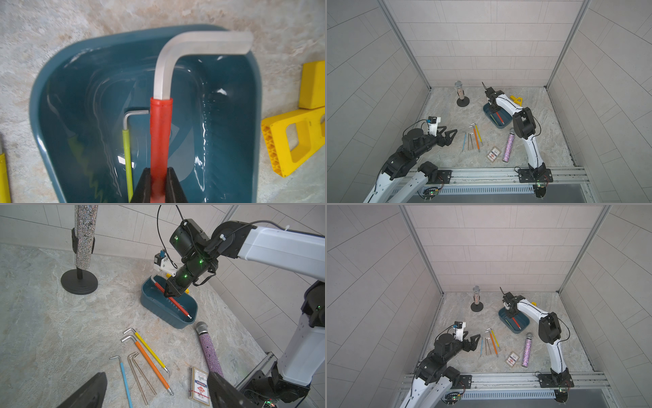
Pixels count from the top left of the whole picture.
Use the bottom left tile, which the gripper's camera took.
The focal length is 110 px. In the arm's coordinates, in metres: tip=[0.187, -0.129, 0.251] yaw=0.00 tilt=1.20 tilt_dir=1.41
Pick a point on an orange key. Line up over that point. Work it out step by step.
Orange key: at (151, 363)
Where the gripper would land: (120, 398)
Offset right in the image ≈ 0.068 m
Offset up in the image ≈ 0.077 m
Image right, in the arm's axes = (cos(yaw), sin(yaw)) = (cos(0.00), sin(0.00)) = (1.000, 0.000)
Image up, in the arm's axes = (-sin(yaw), cos(yaw)) = (0.000, 1.000)
Move = offset right × image right + offset up × image up = 0.068 × (1.000, 0.000) + 0.077 × (0.000, 1.000) = (0.068, 0.077) m
Goal = tip + move = (0.187, -0.129) + (0.068, 0.077) = (0.255, -0.052) m
Distance to move = √(0.068² + 0.077²) = 0.103 m
Lined up before moving (within 0.02 m)? 0.103 ≥ 0.02, so no
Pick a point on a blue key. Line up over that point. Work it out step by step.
Blue key: at (125, 380)
Where the gripper would land: (120, 398)
Offset right in the image ≈ 0.004 m
Offset up in the image ≈ 0.034 m
Image right, in the arm's axes = (cos(yaw), sin(yaw)) = (cos(0.00), sin(0.00)) = (1.000, 0.000)
Image up, in the arm's axes = (-sin(yaw), cos(yaw)) = (0.000, 1.000)
Move = offset right × image right + offset up × image up = 0.004 × (1.000, 0.000) + 0.034 × (0.000, 1.000) = (0.004, 0.034) m
Goal = tip + move = (0.187, -0.129) + (0.004, 0.034) = (0.191, -0.095) m
Distance to move = √(0.004² + 0.034²) = 0.034 m
Lined up before moving (within 0.02 m)? 0.034 ≥ 0.02, so no
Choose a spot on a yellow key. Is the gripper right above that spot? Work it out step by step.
Yellow key: at (149, 351)
Where the gripper would land: (120, 398)
Offset right in the image ≈ 0.064 m
Offset up in the image ≈ 0.112 m
Image right, in the arm's axes = (cos(yaw), sin(yaw)) = (cos(0.00), sin(0.00)) = (1.000, 0.000)
Image up, in the arm's axes = (-sin(yaw), cos(yaw)) = (0.000, 1.000)
Move = offset right × image right + offset up × image up = 0.064 × (1.000, 0.000) + 0.112 × (0.000, 1.000) = (0.064, 0.112) m
Goal = tip + move = (0.187, -0.129) + (0.064, 0.112) = (0.251, -0.017) m
Distance to move = √(0.064² + 0.112²) = 0.129 m
Lined up (within 0.02 m)? 0.129 ≥ 0.02, so no
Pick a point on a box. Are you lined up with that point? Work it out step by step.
Box: at (157, 310)
Where the gripper would land: (120, 398)
Offset right in the image ≈ 0.080 m
Offset up in the image ≈ 0.247 m
Image right, in the arm's axes = (cos(yaw), sin(yaw)) = (cos(0.00), sin(0.00)) = (1.000, 0.000)
Image up, in the arm's axes = (-sin(yaw), cos(yaw)) = (0.000, 1.000)
Move = offset right × image right + offset up × image up = 0.080 × (1.000, 0.000) + 0.247 × (0.000, 1.000) = (0.080, 0.247) m
Goal = tip + move = (0.187, -0.129) + (0.080, 0.247) = (0.267, 0.118) m
Distance to move = √(0.080² + 0.247²) = 0.260 m
Lined up (within 0.02 m)? 0.260 ≥ 0.02, so no
